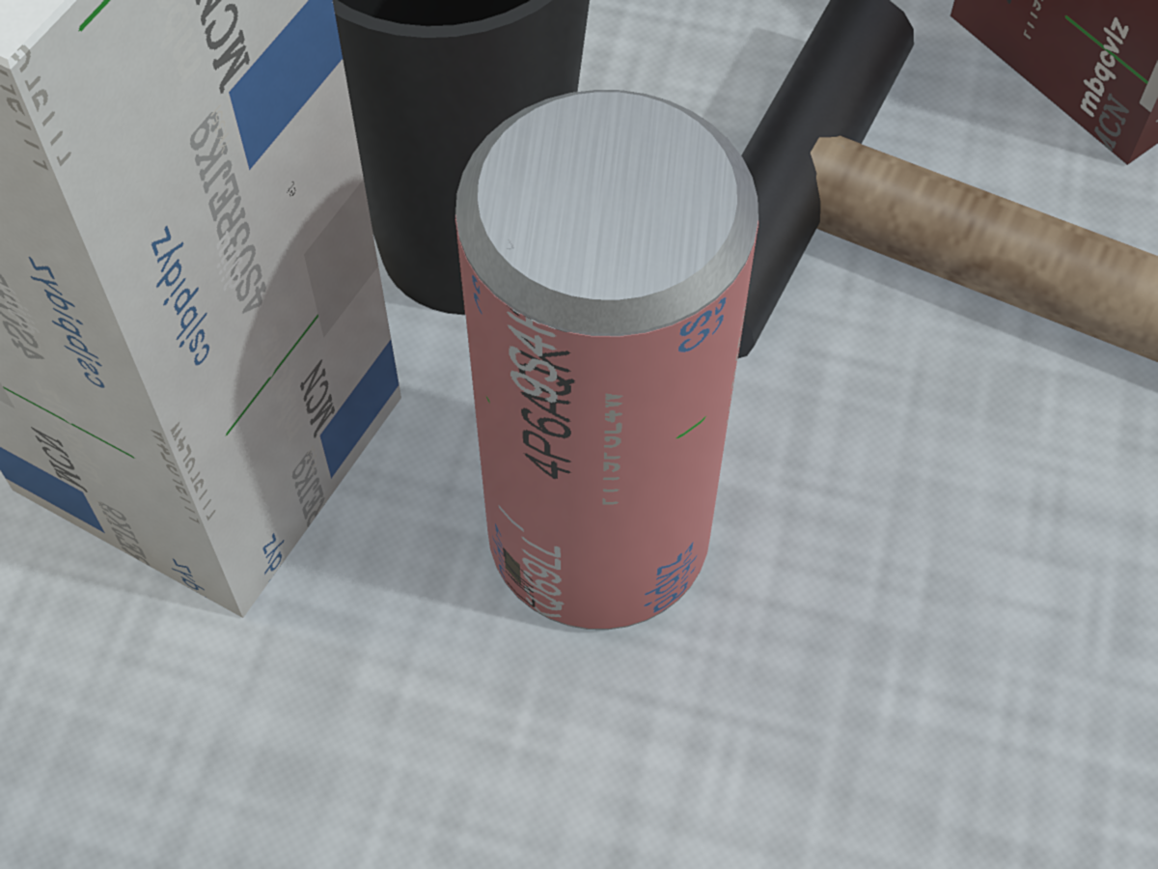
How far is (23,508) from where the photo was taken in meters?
0.416

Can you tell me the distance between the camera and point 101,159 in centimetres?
26.6

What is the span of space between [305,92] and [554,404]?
74 millimetres

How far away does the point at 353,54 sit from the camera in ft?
1.155

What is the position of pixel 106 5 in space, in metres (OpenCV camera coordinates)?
(-0.069, -0.063, 0.249)

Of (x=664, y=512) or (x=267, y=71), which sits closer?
(x=267, y=71)

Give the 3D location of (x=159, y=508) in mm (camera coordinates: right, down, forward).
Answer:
(-90, 16, 365)

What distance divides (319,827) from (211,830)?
0.024 metres

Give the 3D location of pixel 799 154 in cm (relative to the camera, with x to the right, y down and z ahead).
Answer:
(5.6, -7.2, 43.7)

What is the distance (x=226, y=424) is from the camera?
13.66 inches

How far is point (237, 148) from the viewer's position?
302 millimetres

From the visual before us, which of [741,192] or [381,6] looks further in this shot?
[381,6]

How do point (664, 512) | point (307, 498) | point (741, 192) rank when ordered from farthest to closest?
point (307, 498), point (664, 512), point (741, 192)

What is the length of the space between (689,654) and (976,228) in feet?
0.426

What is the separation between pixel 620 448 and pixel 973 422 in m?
0.141

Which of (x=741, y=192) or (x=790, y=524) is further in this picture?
(x=790, y=524)

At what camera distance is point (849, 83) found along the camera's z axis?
45.0cm

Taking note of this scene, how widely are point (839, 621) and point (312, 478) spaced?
128mm

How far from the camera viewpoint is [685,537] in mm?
370

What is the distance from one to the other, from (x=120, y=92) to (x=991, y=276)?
24.2 cm

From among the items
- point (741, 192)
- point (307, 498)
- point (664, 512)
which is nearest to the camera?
point (741, 192)

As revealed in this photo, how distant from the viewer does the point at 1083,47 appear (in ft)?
1.494

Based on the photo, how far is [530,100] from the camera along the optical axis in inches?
14.53
